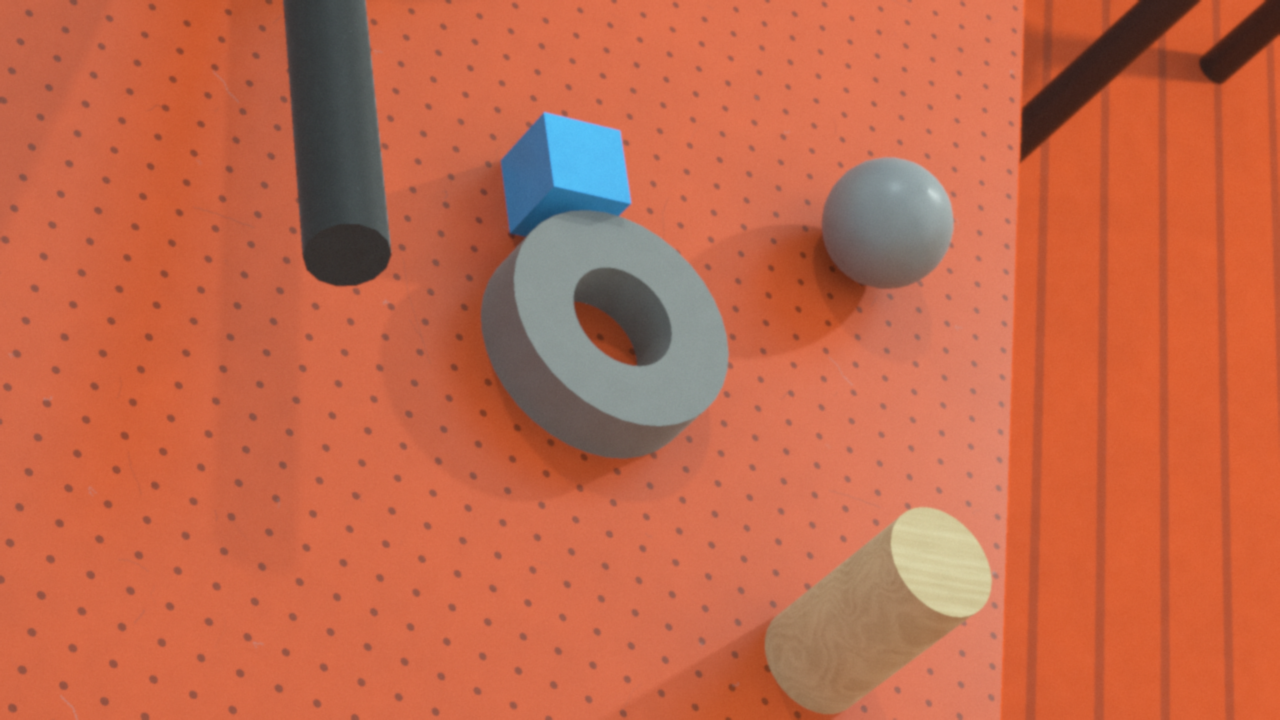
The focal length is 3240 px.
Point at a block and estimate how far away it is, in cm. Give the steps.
Pixel: (563, 172)
Endpoints: (503, 179), (624, 160)
Size in the image = sqrt((624 - 503)^2 + (179 - 160)^2) = 122 px
Real size: about 3.5 cm
Distance = focal length * real size / size in the image = 3240 * 3.5 / 122 = 93.0 cm
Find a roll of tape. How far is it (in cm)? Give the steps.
Pixel: (572, 366)
Endpoints: (517, 248), (691, 422)
Size in the image = sqrt((691 - 517)^2 + (422 - 248)^2) = 246 px
Real size: about 6.8 cm
Distance = focal length * real size / size in the image = 3240 * 6.8 / 246 = 89.6 cm
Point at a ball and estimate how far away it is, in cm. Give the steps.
Pixel: (887, 223)
Endpoints: (877, 159), (898, 287)
Size in the image = sqrt((898 - 877)^2 + (287 - 159)^2) = 130 px
Real size: about 3.9 cm
Distance = focal length * real size / size in the image = 3240 * 3.9 / 130 = 97.2 cm
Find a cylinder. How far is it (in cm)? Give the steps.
Pixel: (878, 610)
Endpoints: (779, 683), (974, 537)
Size in the image = sqrt((974 - 779)^2 + (683 - 537)^2) = 244 px
Real size: about 6.9 cm
Distance = focal length * real size / size in the image = 3240 * 6.9 / 244 = 91.6 cm
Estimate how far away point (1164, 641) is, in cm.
220.1
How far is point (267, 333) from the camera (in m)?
0.86
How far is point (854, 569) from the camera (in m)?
0.87
